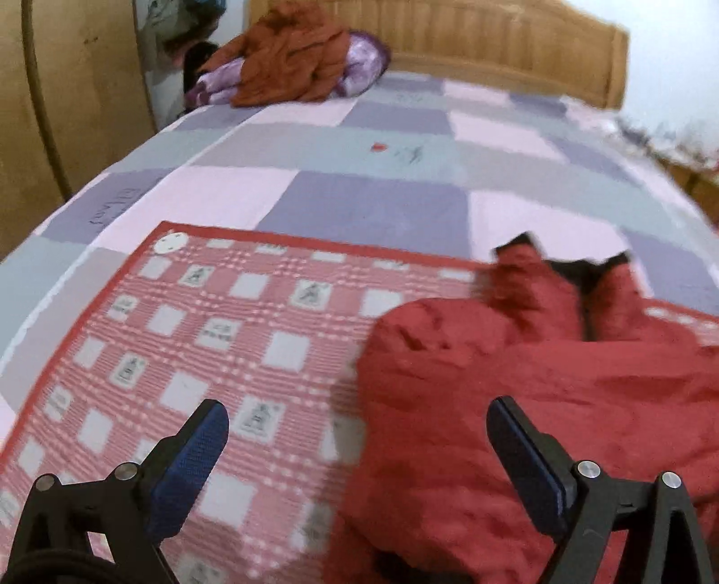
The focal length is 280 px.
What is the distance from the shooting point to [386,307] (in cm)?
25.1

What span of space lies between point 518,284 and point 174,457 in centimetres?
25.8

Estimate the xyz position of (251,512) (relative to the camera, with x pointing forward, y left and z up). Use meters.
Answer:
(0.142, 0.069, -0.140)

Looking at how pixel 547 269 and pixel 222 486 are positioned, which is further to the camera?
pixel 547 269

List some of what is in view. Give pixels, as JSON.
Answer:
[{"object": "wooden headboard", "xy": [494, 40]}, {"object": "rust-coloured garment", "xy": [292, 59]}, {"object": "wooden wardrobe", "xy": [67, 90]}, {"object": "red-and-white checked mat", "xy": [202, 337]}, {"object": "red padded jacket", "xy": [516, 395]}]

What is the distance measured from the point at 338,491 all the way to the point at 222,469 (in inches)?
3.24

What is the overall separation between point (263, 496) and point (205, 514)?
0.156 ft

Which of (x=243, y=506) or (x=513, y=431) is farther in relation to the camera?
(x=243, y=506)

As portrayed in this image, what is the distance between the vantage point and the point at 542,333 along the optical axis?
0.625ft

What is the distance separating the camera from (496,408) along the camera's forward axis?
0.295 feet

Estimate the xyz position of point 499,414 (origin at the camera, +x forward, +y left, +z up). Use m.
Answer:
(0.087, -0.051, -0.040)

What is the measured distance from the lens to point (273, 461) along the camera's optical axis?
16.7 centimetres

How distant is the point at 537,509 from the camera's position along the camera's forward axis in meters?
0.05

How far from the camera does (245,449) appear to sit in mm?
171

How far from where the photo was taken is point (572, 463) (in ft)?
0.17

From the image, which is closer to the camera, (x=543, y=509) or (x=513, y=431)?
(x=543, y=509)

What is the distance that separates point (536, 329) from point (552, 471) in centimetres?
16.7

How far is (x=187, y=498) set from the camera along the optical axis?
0.06m
